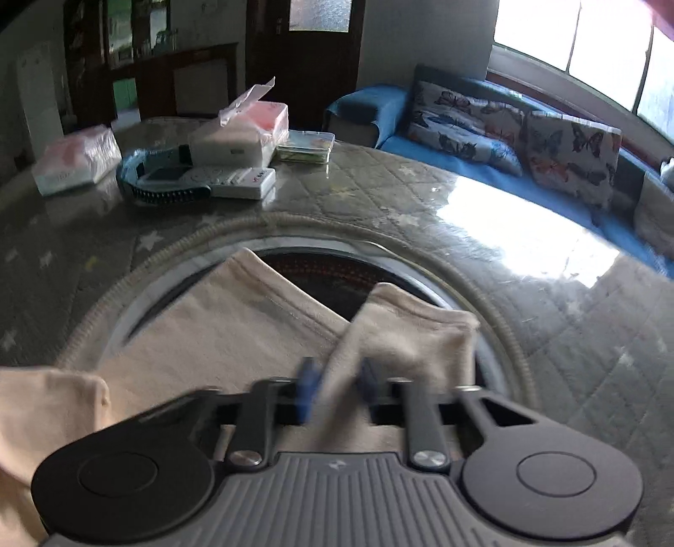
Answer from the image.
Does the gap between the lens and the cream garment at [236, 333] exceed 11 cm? yes
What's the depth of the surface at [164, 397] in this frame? 0.151 m, roughly.
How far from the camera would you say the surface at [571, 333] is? The surface at [571, 333] sits about 0.212 m away.
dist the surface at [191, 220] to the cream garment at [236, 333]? My estimate is 0.139 m.
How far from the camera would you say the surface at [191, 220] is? Close to 0.262 m.
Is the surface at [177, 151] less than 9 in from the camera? no
